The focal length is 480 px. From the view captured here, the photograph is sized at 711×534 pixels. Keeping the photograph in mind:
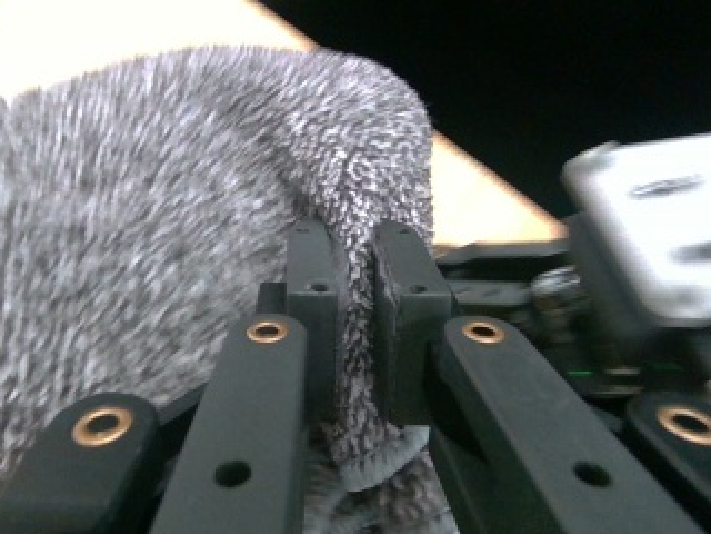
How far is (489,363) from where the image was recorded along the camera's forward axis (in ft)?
0.24

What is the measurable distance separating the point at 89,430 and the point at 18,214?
99 millimetres

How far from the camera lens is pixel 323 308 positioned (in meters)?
0.09

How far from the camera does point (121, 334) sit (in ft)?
0.40

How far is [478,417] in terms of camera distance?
0.07 m

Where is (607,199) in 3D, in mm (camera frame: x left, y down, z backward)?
(-65, -18, -129)

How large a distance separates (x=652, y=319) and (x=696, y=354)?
1.4cm

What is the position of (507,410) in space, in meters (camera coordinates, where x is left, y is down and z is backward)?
(-0.019, 0.018, -0.062)

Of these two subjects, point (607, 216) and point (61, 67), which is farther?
point (61, 67)

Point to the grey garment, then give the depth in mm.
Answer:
(69,279), 123 mm

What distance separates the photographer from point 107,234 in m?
0.13

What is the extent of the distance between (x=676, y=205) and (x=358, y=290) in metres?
0.08

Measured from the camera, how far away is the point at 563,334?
0.539ft

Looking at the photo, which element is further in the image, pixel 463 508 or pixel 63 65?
pixel 63 65

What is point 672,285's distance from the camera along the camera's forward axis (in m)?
0.12

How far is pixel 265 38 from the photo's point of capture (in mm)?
429

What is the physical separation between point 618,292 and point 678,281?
14mm

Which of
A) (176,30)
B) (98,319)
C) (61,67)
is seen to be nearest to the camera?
(98,319)
